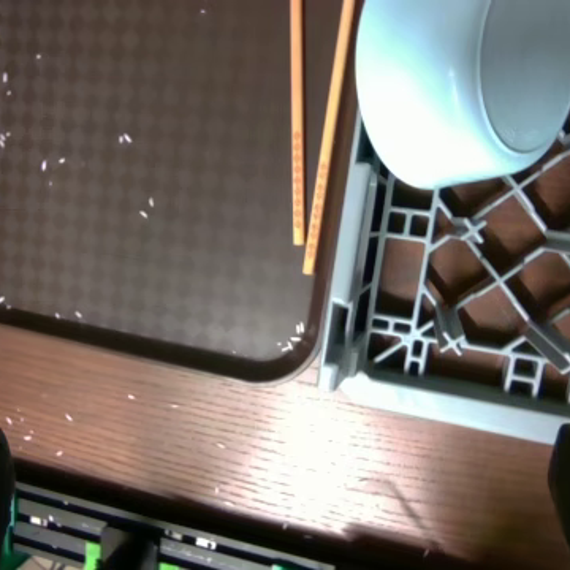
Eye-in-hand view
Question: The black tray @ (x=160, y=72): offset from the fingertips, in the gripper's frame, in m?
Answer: Measured from the fingertips in gripper coordinates, the black tray @ (x=160, y=72) lies 0.09 m to the left, 0.06 m up and 0.31 m forward.

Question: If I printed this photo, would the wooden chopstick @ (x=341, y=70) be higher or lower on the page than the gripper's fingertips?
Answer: In the photo, the wooden chopstick @ (x=341, y=70) appears higher than the gripper's fingertips.

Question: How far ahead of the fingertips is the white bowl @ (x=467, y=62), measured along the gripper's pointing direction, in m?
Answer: Approx. 0.14 m.

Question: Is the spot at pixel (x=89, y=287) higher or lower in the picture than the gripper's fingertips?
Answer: The spot at pixel (x=89, y=287) is higher in the picture.

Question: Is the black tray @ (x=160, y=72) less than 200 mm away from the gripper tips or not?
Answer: nope

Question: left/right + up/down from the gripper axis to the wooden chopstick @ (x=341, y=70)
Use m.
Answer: Move the gripper 0.03 m to the right and 0.06 m up.

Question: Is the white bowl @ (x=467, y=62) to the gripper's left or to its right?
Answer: right

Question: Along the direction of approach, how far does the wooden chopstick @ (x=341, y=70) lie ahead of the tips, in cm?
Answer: 27 cm forward.

